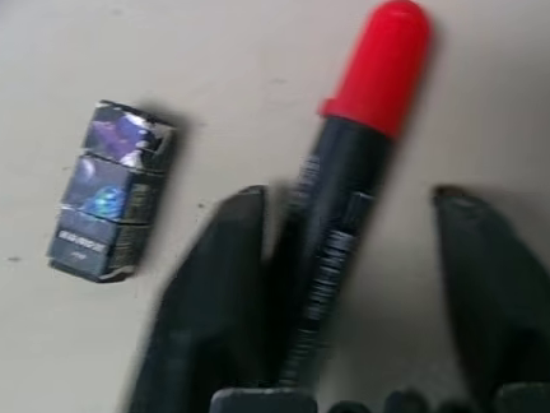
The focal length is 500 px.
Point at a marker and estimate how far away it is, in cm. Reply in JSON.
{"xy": [332, 195], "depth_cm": 12.0}
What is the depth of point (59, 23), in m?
0.138
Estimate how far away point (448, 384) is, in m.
0.121
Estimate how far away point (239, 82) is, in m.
0.131
